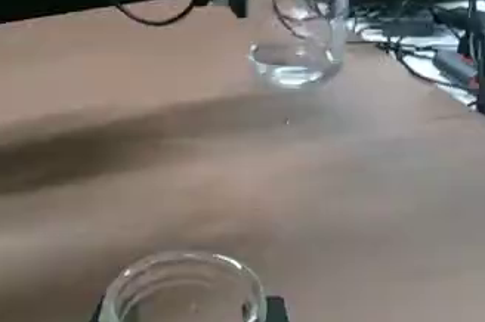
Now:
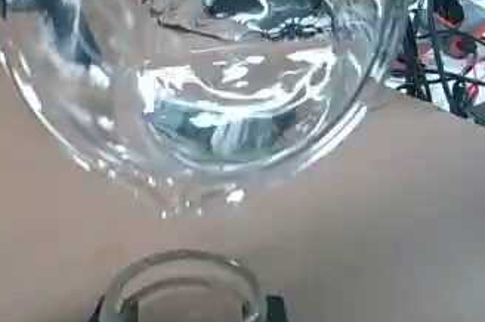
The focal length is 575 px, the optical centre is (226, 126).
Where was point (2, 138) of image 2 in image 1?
[144, 103]
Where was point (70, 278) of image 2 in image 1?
[177, 200]
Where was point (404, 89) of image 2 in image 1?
[474, 106]
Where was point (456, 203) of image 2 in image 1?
[477, 195]
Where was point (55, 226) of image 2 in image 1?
[172, 167]
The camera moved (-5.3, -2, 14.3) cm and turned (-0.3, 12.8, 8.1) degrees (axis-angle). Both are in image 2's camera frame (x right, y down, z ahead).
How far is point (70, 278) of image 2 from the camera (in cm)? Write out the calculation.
Match in image 1: (177, 200)
Lens distortion: small
With the camera's turn undone = (177, 200) rotated by (0.3, -12.8, -8.1) degrees = (55, 216)
Disparity in y = 216 − 278 = -62 px
Pixels from centre = 216 − 126 = 90 px
Depth = (focal length × move down − pixels from centre × move ahead) / disparity = (575 × (-2) − 90 × 14.3) / (-62) = (-1150 − 1287) / (-62) = -2437 / (-62) = 39.3 cm
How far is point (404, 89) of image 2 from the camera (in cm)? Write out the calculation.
Match in image 1: (474, 106)
Lens distortion: small
With the camera's turn undone = (474, 106) rotated by (0.3, -12.8, -8.1) degrees = (328, 81)
Disparity in x = 328 − 404 = -76 px
Pixels from centre = 328 − 226 = 102 px
Depth = (focal length × move right − pixels from centre × move ahead) / disparity = (575 × (-5.3) − 102 × 14.3) / (-76) = (-3047.5 − 1458.6) / (-76) = -4506.1 / (-76) = 59.3 cm
